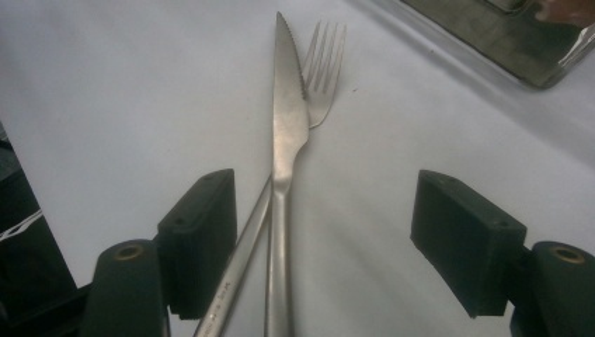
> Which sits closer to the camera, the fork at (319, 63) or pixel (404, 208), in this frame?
From the camera's viewpoint, the closer of the fork at (319, 63) and pixel (404, 208) is pixel (404, 208).
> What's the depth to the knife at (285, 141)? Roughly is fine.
The knife at (285, 141) is at a depth of 17 centimetres.
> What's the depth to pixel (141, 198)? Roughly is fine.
The distance between the lens and pixel (141, 198) is 18 centimetres.
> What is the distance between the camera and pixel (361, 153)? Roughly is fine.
Seen from the camera, pixel (361, 153) lies at a depth of 17 centimetres.
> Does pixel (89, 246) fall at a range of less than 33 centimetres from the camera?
yes
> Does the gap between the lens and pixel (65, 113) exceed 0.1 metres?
yes
